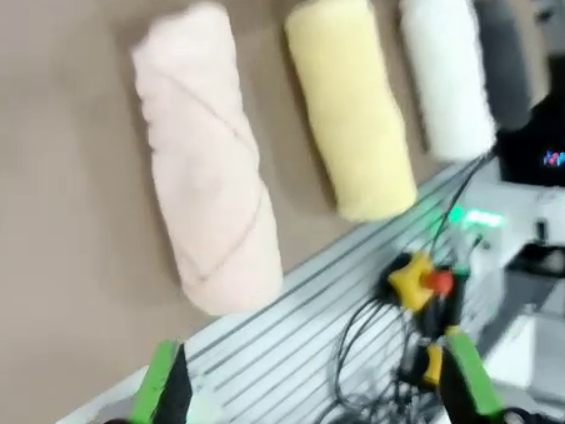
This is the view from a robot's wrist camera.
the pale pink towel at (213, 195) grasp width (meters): 0.074
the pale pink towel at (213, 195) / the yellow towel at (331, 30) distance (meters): 0.177
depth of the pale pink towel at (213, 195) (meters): 0.292
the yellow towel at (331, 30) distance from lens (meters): 0.357
